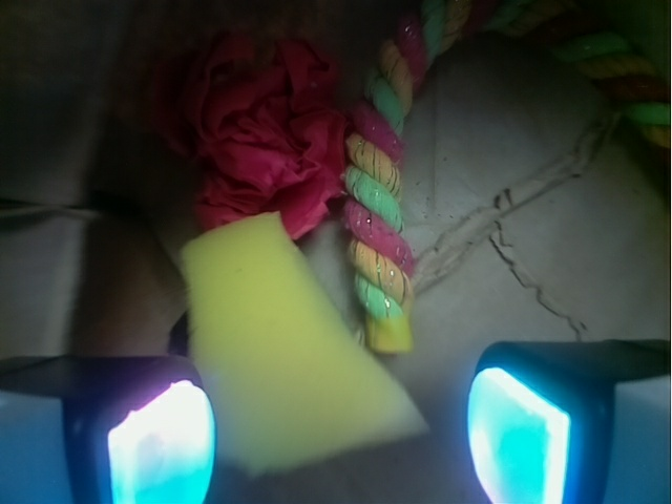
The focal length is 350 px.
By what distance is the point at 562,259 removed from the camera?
11.9cm

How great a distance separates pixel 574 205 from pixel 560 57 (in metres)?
0.05

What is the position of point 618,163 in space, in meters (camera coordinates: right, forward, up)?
(0.114, 0.122, 0.036)

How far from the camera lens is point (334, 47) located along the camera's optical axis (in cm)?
12.3

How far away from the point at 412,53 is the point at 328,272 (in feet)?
0.25

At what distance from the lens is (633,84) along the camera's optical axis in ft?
0.34

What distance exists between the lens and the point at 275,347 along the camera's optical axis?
0.234 ft

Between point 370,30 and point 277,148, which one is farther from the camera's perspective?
point 370,30

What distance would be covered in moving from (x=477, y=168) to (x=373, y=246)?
57 mm

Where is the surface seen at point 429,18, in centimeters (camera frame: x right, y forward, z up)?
(3.6, 10.8, 7.8)

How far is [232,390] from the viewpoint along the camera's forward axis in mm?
71

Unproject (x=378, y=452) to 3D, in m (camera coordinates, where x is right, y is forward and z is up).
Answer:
(0.020, 0.116, -0.066)

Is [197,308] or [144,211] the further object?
[144,211]

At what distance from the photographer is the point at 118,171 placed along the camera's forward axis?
121mm

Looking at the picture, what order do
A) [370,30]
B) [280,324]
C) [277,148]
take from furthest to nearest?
[370,30]
[277,148]
[280,324]

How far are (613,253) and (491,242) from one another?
4.6 centimetres

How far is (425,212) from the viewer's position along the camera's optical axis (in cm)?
12.3

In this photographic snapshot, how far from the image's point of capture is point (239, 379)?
71 millimetres

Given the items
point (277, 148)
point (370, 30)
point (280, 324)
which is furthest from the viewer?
point (370, 30)

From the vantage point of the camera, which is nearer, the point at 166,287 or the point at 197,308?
the point at 197,308

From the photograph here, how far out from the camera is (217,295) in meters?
0.08

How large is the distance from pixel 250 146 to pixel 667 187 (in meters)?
0.16

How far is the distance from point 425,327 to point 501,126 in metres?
0.08
